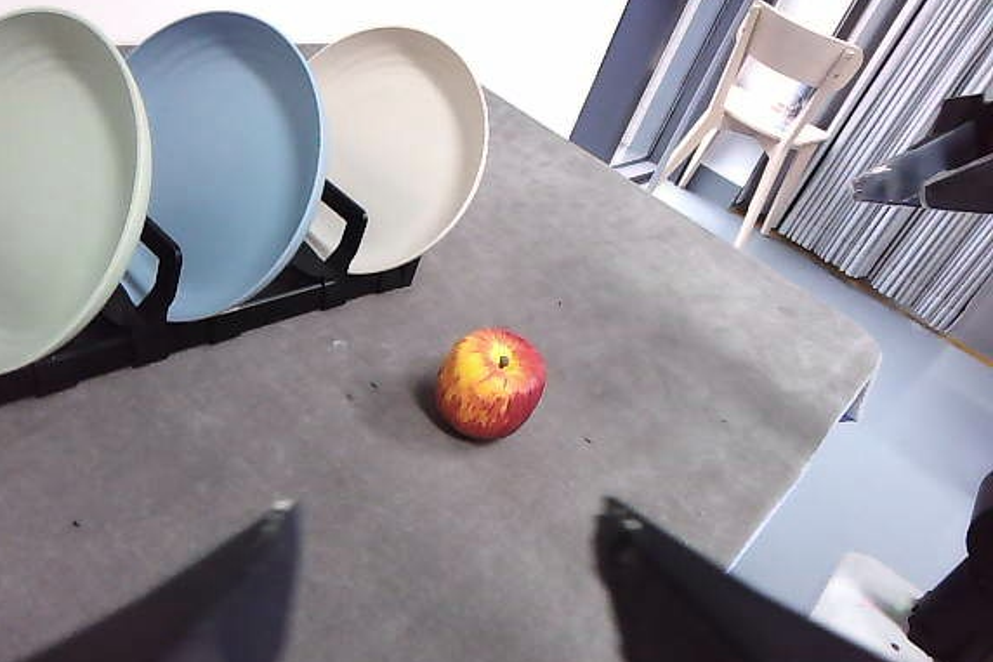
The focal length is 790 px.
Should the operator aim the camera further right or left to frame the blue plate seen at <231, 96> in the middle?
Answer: left
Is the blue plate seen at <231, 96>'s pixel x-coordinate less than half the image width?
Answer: yes
